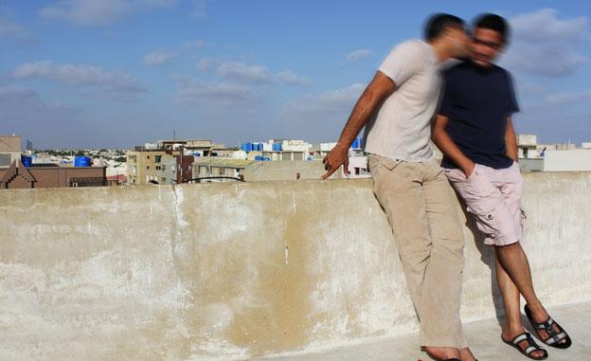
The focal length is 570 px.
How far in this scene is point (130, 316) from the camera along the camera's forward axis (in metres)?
2.95

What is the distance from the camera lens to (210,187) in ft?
10.0

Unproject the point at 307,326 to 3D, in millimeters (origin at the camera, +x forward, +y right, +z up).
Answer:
(3303, 69, -844)

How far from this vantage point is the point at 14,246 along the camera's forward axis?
271 cm

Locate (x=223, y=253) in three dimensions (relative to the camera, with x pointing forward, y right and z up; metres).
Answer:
(3.11, -0.39, -0.40)

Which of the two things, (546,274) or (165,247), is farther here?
(546,274)

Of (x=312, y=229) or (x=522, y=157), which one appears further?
(x=522, y=157)

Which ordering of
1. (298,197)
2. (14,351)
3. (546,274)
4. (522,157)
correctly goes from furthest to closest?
(522,157)
(546,274)
(298,197)
(14,351)

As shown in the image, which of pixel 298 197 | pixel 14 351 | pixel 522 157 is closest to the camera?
pixel 14 351

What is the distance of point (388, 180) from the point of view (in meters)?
3.14

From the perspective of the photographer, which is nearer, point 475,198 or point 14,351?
point 14,351

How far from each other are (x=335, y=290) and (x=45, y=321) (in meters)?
1.57

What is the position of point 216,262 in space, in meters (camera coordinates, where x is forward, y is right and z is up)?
(3.10, -0.43, -0.45)

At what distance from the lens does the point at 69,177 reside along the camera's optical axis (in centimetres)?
6950

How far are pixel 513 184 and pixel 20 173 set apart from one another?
56.5 m

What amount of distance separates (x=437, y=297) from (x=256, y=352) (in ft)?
3.43

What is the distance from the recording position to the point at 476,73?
3.34 m

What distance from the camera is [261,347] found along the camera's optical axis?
3.20 meters

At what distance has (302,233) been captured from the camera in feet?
10.7

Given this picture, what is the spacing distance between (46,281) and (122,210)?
49 cm

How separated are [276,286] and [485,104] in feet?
5.26

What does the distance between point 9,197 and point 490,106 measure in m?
2.62

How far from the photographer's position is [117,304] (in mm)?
2918
